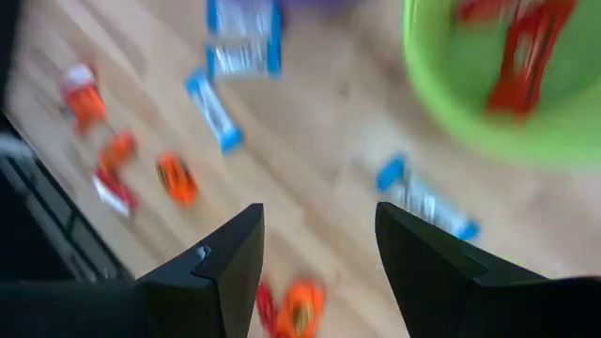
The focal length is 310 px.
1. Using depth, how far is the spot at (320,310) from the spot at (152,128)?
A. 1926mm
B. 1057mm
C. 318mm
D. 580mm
C
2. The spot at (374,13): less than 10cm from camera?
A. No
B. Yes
A
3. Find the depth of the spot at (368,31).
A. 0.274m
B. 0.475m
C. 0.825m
A
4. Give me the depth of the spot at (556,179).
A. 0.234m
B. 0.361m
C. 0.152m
A
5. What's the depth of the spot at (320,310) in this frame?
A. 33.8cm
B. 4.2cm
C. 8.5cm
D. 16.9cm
A
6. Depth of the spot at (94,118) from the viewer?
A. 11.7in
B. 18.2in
B
